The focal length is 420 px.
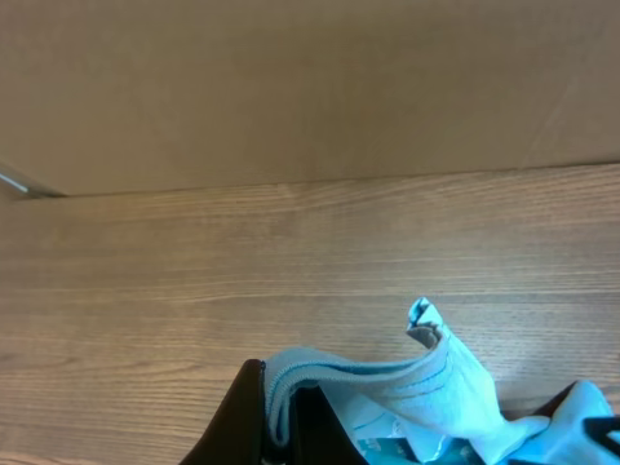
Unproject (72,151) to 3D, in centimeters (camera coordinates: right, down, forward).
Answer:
(-30.5, -10.4, 51.7)

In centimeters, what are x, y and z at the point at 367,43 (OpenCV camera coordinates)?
(4.6, -15.4, 34.4)

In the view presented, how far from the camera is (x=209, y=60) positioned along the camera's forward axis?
1.167ft

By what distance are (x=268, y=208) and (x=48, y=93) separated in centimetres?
29.7

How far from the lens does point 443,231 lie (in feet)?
1.753

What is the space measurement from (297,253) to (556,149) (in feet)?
1.082

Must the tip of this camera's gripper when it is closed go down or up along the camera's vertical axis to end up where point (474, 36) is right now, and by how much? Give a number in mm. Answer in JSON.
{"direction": "up", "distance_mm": 190}

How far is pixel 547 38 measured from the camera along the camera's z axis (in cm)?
34.7

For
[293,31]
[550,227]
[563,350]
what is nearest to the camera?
[293,31]

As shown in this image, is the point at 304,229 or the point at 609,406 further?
the point at 304,229

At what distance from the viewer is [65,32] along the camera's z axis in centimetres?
32.0

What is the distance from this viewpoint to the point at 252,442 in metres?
0.060

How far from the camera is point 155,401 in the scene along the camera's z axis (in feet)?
1.652

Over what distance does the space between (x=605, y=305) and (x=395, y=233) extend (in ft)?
0.765

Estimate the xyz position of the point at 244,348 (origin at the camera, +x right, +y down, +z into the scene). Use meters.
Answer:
(-0.081, 0.143, 0.514)

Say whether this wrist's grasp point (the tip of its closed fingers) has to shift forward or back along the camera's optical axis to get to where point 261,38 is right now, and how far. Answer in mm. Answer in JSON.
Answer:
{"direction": "forward", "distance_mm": 239}

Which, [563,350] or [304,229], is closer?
[563,350]

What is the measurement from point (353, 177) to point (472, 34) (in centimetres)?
26.1

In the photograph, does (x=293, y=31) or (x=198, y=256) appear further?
(x=198, y=256)

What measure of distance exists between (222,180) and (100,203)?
22.1 cm

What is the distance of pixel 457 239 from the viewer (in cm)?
52.6

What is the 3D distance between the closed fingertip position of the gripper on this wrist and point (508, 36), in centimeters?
35.4

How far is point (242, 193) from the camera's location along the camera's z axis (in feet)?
1.994

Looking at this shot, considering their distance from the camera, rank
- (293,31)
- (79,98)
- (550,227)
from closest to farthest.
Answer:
(293,31), (79,98), (550,227)

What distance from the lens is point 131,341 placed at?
1.777 ft

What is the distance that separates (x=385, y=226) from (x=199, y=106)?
0.897 ft

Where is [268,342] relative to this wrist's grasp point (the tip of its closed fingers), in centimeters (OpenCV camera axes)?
(-4.4, 10.1, 41.7)
